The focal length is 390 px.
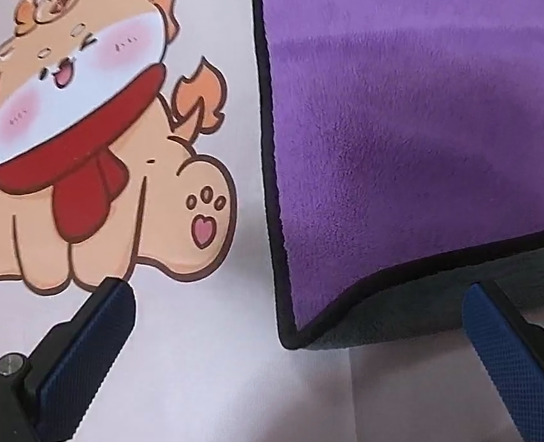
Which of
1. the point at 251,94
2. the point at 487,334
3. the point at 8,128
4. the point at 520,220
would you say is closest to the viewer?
the point at 487,334

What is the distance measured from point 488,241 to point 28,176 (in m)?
0.274

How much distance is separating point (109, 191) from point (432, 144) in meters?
0.178

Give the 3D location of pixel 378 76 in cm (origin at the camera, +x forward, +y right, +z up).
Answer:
(19.5, 5.7, 7.7)

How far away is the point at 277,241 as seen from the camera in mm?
191

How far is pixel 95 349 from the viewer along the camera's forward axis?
0.093 meters

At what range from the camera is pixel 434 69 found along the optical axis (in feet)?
0.628

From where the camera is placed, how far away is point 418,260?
15.8 centimetres

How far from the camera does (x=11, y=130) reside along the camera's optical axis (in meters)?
0.231

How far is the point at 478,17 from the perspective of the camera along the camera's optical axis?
0.193 meters

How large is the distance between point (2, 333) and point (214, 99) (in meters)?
0.207

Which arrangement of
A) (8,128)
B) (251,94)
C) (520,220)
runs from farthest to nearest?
(8,128) → (251,94) → (520,220)

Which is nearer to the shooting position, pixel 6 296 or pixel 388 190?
pixel 388 190

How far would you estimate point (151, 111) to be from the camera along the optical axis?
21.5 cm

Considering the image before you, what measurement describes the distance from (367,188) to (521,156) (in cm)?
8.9

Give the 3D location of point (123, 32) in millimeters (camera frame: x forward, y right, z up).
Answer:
(229, -103, 124)

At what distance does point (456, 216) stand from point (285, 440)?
0.141 meters

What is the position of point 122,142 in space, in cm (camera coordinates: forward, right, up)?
(21.5, -8.8, 4.4)

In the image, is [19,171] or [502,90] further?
[19,171]

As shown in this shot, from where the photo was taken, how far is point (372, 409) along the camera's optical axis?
17.5cm

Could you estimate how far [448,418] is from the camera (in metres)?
0.168

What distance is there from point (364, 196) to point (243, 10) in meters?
0.138

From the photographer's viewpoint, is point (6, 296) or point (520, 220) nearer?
point (520, 220)
